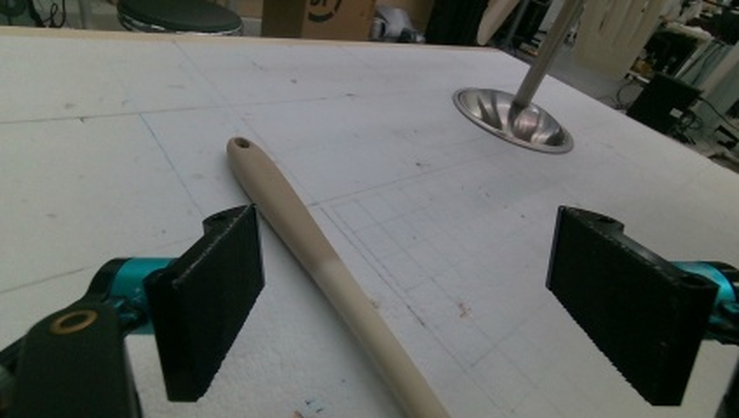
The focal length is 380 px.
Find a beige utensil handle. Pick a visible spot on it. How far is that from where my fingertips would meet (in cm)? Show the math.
Where the fingertips would meet: at (402, 233), depth ~ 11.4 cm
Beige utensil handle: at (265, 185), depth ~ 21.1 cm
Ahead = object depth - fingertip depth = 21.1 - 11.4 = 9.7 cm
Right of the fingertips ~ -6.7 cm
Down from the fingertips ~ -2.0 cm
Total distance = sqrt(ahead**2 + right**2 + down**2) = sqrt(9.7**2 + (-6.7)**2 + (-2.0)**2) = 12.0 cm
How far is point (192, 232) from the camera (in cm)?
19.3
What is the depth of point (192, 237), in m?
0.190
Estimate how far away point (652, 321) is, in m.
0.068
